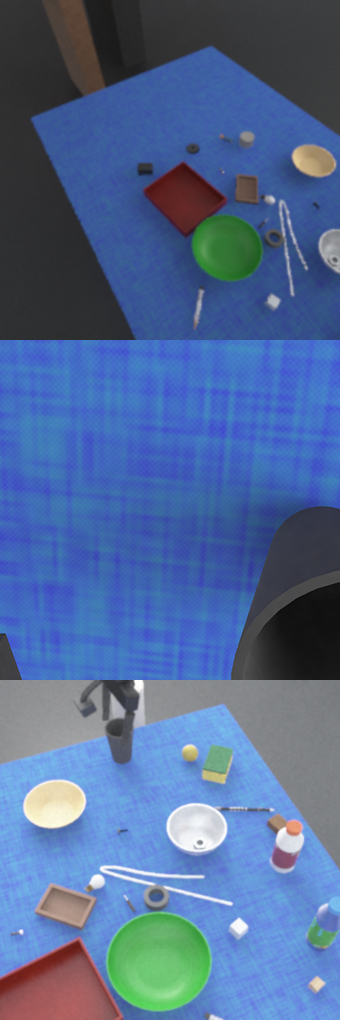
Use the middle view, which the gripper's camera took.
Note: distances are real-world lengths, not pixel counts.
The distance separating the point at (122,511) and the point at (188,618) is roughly 0.062m.
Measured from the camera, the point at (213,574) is 0.212m away.
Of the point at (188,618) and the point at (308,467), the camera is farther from the point at (188,618).
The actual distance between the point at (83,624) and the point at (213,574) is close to 0.073m.
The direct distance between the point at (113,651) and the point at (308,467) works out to 0.137m.
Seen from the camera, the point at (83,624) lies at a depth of 0.234m.
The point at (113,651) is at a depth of 0.235m.
